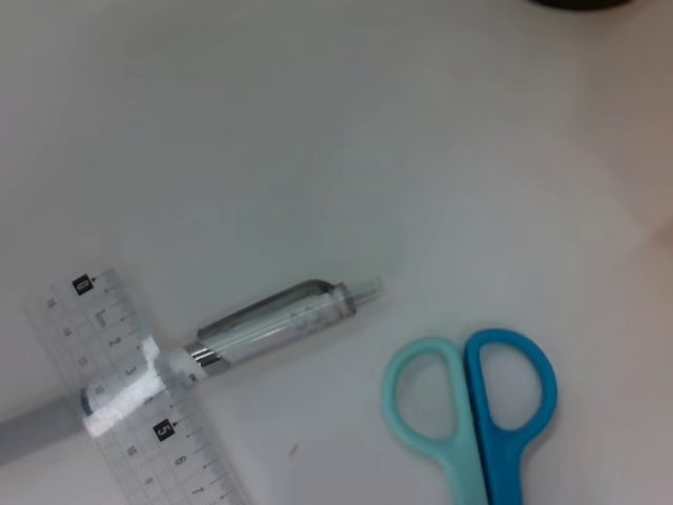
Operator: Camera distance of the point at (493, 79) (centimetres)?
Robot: 22.6 cm
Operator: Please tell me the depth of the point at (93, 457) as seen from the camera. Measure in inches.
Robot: 7.5 in
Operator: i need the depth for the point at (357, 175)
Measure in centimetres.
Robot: 21.6 cm
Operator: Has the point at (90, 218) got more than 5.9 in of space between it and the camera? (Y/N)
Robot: Y
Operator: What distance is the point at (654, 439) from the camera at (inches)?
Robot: 7.6 in
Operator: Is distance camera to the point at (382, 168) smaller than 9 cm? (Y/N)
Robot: N
